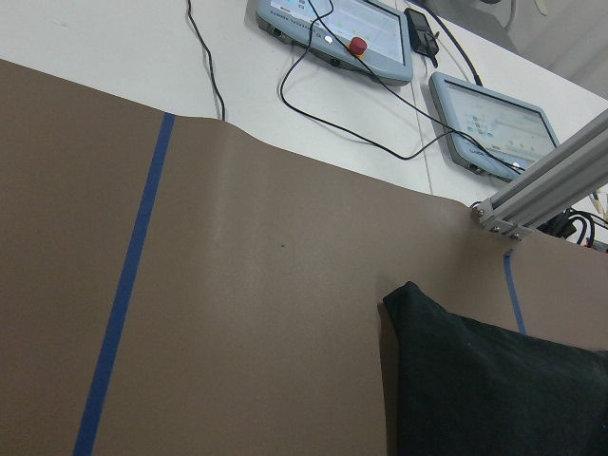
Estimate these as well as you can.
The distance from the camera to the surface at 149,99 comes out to 55.8cm.
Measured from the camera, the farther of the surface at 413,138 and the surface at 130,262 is the surface at 413,138.
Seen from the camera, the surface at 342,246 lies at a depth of 42.8cm.
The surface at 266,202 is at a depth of 41.6cm.
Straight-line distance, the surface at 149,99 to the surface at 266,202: 25.5cm.
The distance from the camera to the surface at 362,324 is 39.2cm.
